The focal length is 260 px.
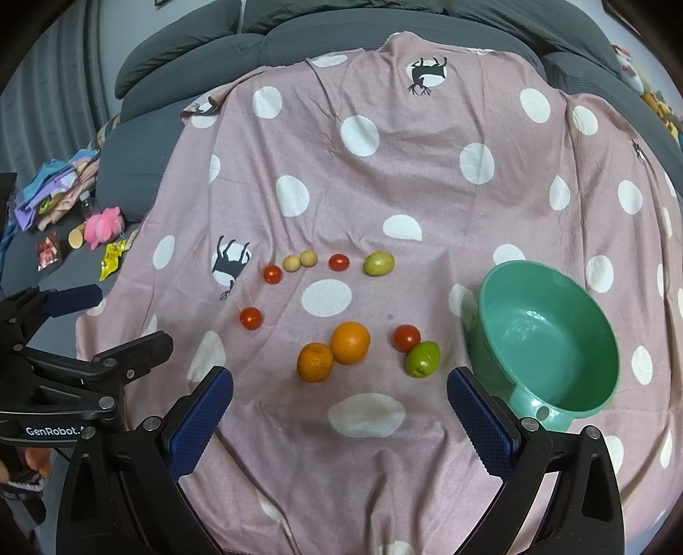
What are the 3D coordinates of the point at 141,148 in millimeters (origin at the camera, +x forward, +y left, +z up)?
(488, 548, 396)

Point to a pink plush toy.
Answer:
(102, 226)

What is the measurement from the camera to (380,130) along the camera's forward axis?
36.0 centimetres

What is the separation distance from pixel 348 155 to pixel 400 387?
355 millimetres

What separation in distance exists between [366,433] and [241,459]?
0.393 ft

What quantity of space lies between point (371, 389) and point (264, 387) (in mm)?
109

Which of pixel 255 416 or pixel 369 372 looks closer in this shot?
pixel 255 416

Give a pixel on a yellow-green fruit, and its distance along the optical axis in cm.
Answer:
(378,264), 36.7 cm

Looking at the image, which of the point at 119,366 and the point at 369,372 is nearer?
the point at 119,366

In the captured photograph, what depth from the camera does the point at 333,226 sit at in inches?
16.11

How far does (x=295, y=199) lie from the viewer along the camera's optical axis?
407mm

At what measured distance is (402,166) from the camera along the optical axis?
0.386 m

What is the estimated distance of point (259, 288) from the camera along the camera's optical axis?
1.205 feet

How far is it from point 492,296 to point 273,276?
29.7cm

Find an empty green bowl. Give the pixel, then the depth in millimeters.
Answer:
(550, 341), 273 millimeters

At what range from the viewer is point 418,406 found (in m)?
0.221

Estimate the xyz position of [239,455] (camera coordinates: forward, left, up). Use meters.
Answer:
(0.200, 0.095, -0.153)

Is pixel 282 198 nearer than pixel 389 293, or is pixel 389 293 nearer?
pixel 389 293

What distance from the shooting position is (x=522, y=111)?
0.923ft

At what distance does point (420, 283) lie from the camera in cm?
35.6
